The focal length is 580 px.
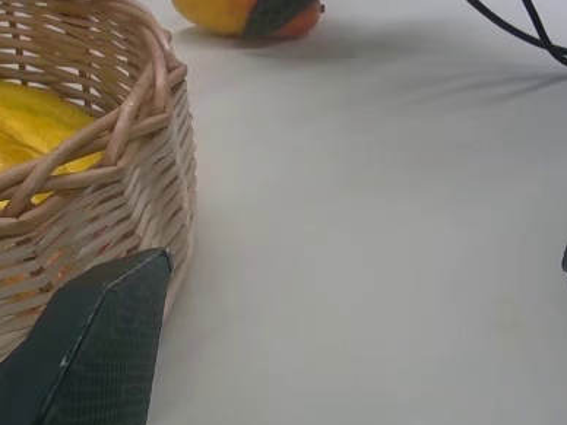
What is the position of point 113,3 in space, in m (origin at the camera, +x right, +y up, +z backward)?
(-0.079, 0.097, -0.271)

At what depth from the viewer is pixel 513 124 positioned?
0.354 metres

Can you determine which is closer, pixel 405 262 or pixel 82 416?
pixel 82 416

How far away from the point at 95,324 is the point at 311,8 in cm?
39.1

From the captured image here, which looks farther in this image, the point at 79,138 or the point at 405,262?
the point at 405,262

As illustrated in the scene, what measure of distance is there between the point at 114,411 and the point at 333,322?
17.1 cm

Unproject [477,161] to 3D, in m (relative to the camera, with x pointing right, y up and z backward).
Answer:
(0.111, 0.029, -0.326)

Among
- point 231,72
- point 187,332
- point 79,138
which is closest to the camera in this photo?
point 79,138

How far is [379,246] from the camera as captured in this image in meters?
0.272

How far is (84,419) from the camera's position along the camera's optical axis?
6.5 centimetres

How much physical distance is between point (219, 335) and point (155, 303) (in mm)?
141

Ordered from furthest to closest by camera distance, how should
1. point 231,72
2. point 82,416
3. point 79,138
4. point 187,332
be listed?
1. point 231,72
2. point 187,332
3. point 79,138
4. point 82,416

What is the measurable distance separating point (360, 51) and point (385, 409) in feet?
0.922

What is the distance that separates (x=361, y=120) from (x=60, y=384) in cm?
31.0

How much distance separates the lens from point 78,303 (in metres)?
0.074

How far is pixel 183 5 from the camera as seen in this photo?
0.432 metres

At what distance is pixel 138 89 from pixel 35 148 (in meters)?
0.097

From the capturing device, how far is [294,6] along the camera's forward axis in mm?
413

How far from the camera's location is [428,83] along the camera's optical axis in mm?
386

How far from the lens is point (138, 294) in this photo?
84mm

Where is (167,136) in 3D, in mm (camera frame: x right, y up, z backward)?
(-37, 24, -187)

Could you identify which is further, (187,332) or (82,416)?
(187,332)

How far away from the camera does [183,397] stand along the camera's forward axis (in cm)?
20.8
